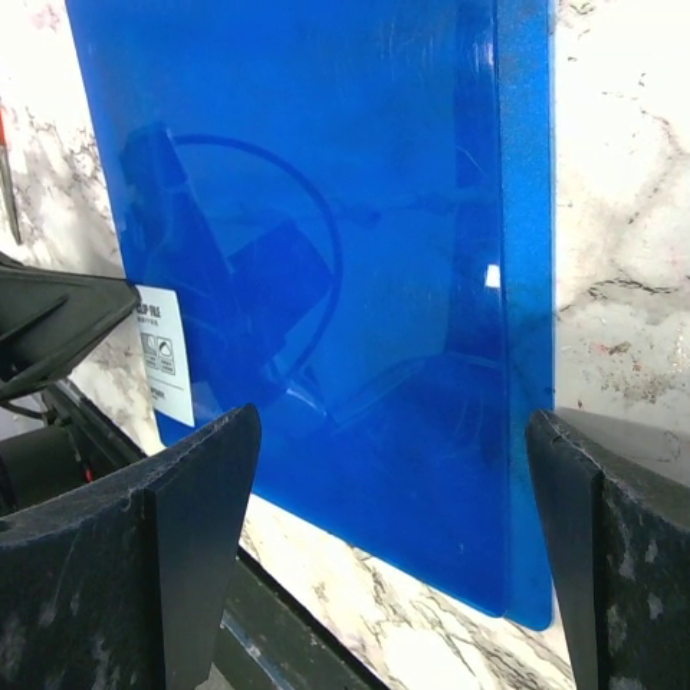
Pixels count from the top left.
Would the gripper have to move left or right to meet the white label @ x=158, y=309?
left

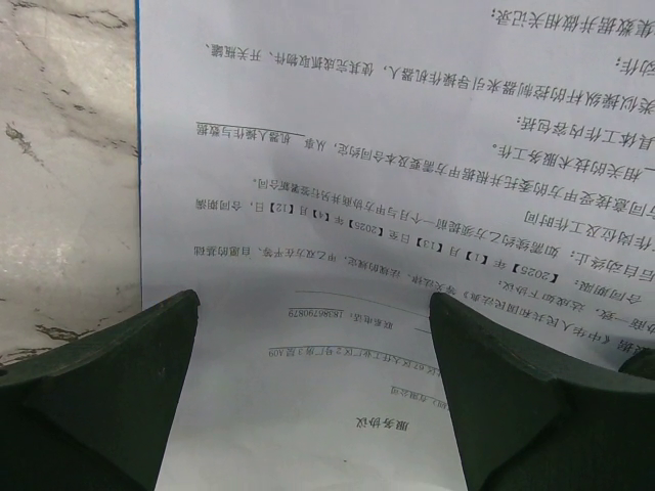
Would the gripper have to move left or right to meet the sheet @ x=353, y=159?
right

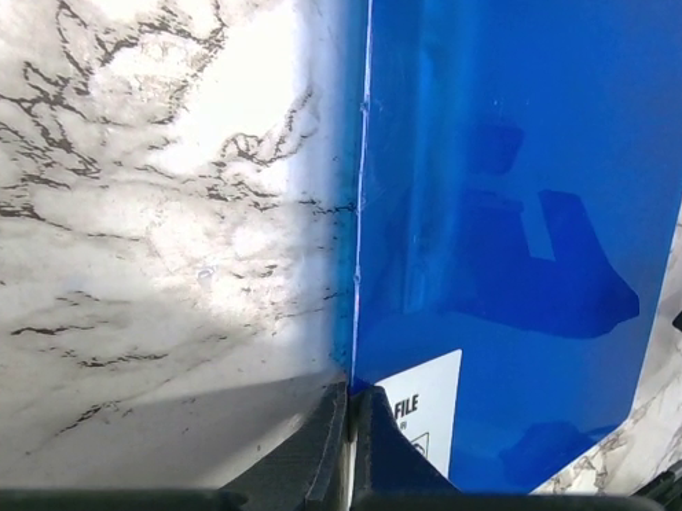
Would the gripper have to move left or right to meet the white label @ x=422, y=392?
right

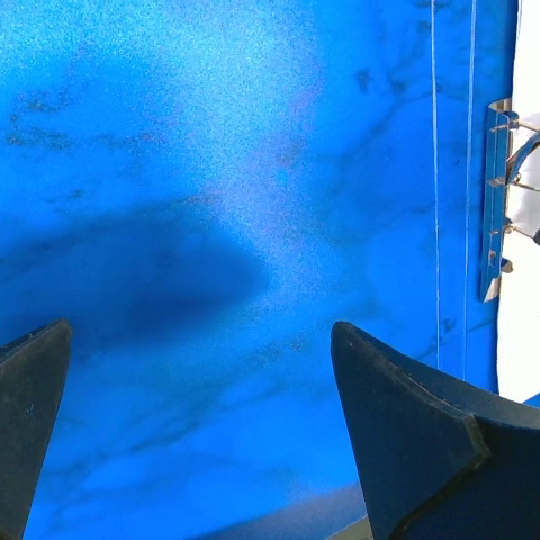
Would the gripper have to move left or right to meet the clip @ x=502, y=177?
right

